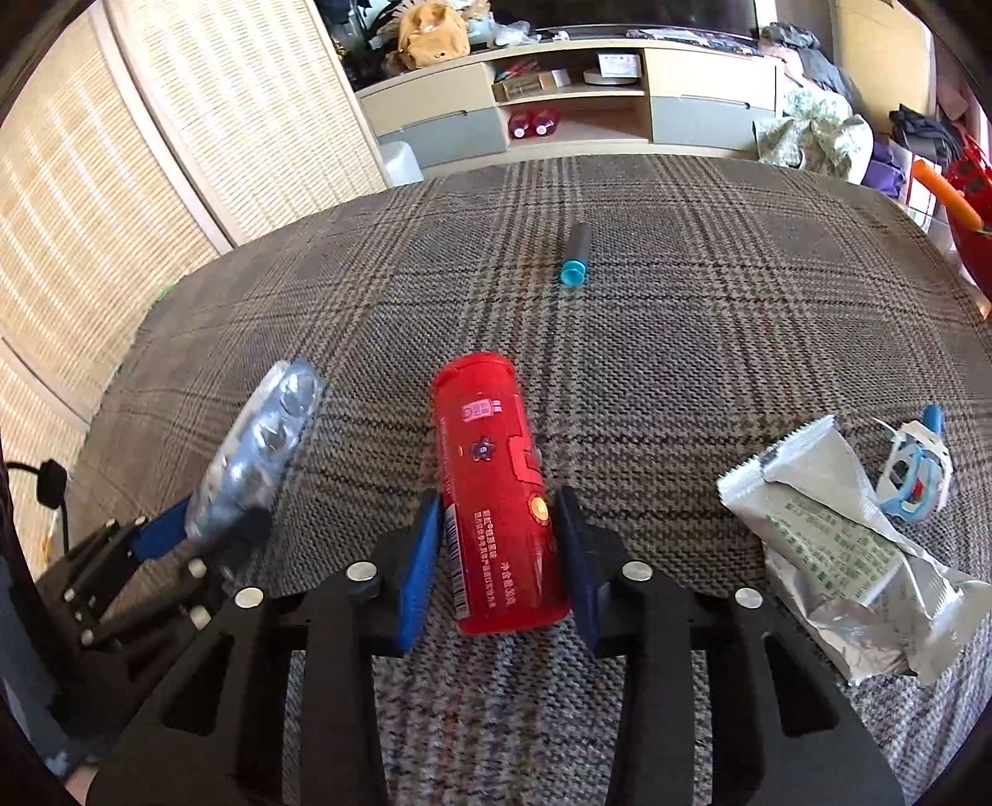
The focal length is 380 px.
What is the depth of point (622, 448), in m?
0.13
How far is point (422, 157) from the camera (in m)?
1.15
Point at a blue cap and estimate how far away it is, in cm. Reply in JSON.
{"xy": [573, 270], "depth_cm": 18.2}
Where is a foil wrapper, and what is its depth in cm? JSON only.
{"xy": [811, 482], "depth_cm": 9.0}
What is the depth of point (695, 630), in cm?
6.1
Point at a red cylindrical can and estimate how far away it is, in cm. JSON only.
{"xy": [504, 569], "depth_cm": 9.5}
